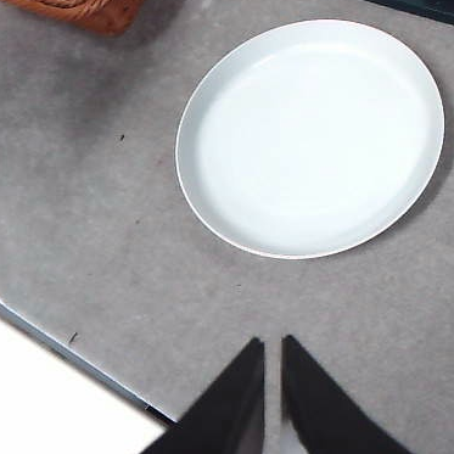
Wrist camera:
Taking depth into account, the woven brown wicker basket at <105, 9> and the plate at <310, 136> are 8 in apart.
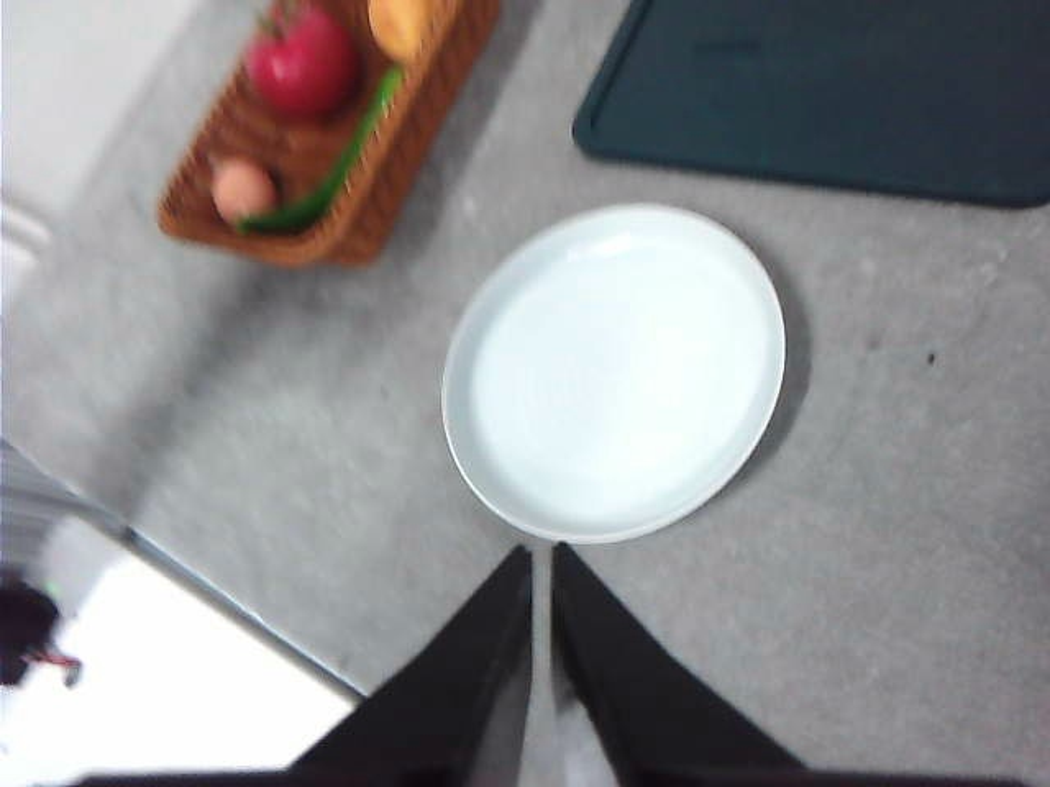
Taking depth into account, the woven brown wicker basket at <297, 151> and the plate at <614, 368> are 13 in apart.
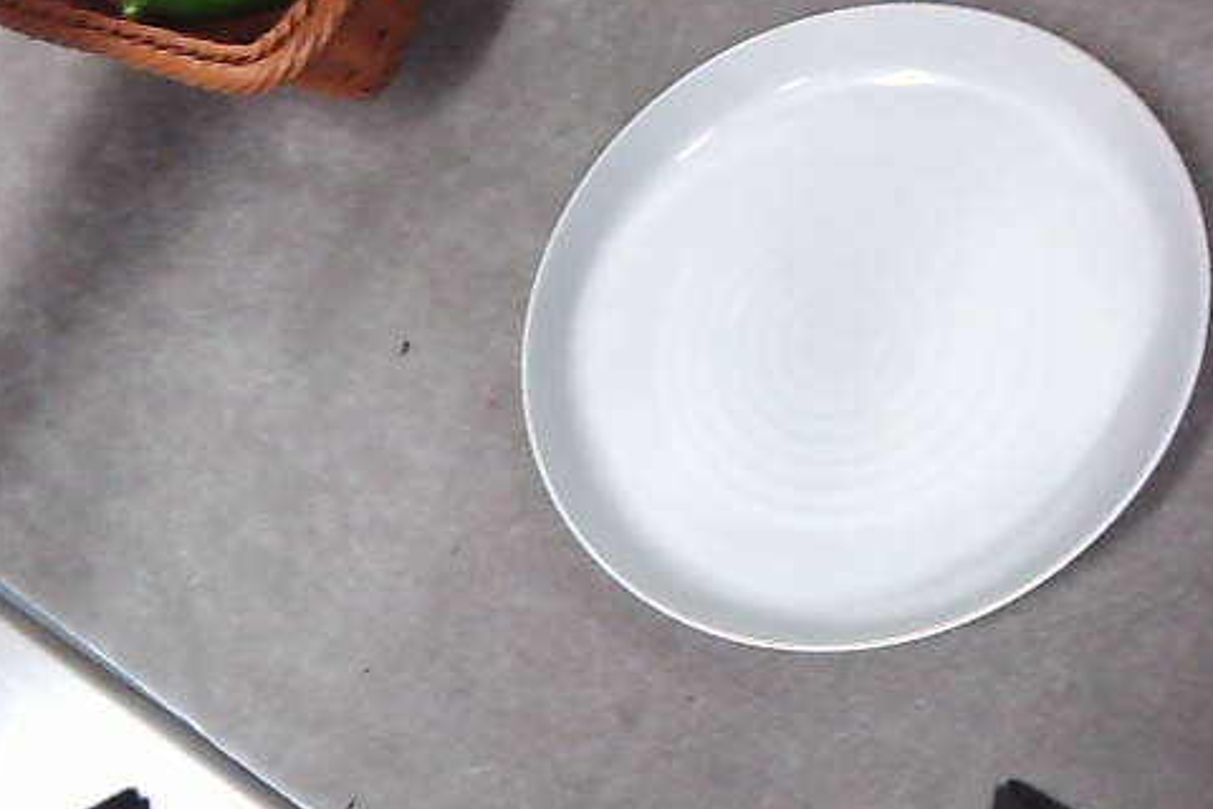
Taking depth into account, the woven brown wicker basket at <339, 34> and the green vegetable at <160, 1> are 3 in apart.
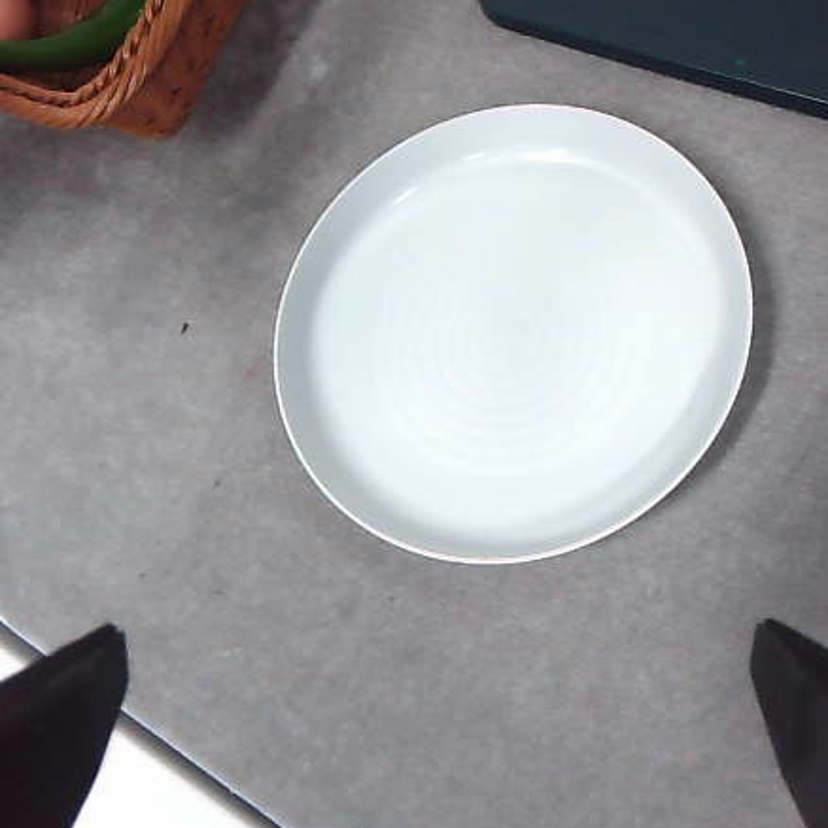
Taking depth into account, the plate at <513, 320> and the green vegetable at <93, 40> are 9 in apart.
